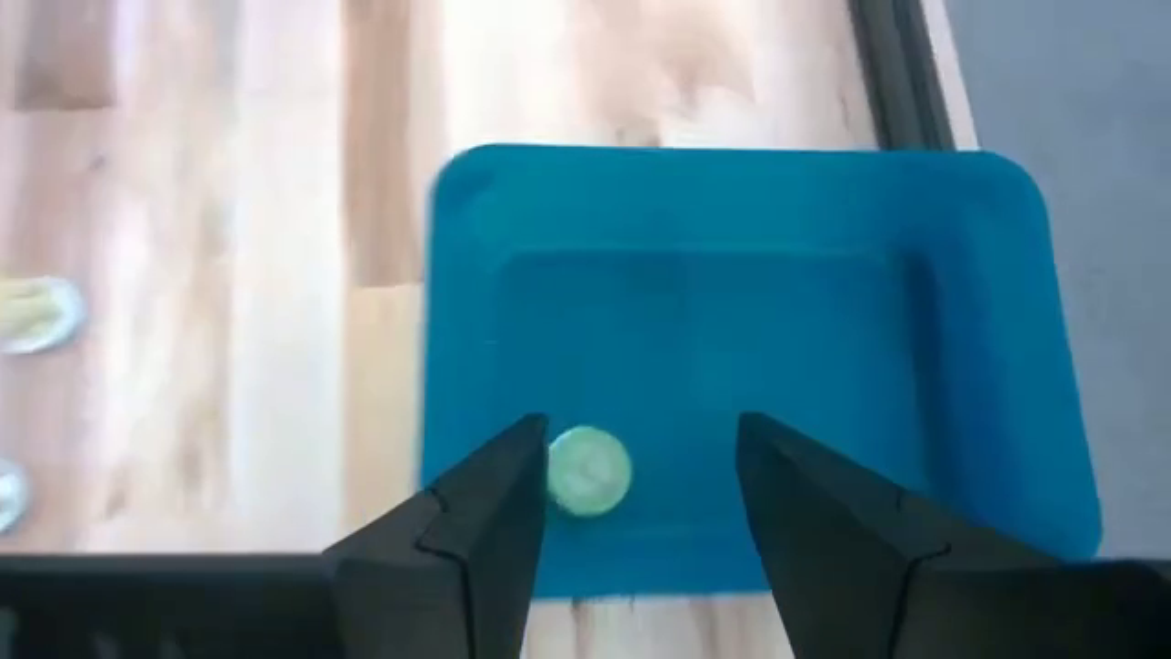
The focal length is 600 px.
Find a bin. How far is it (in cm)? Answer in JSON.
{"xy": [952, 368], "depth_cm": 21.7}
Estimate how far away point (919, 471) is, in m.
0.225
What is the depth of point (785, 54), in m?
0.262
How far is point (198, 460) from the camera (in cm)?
21.5
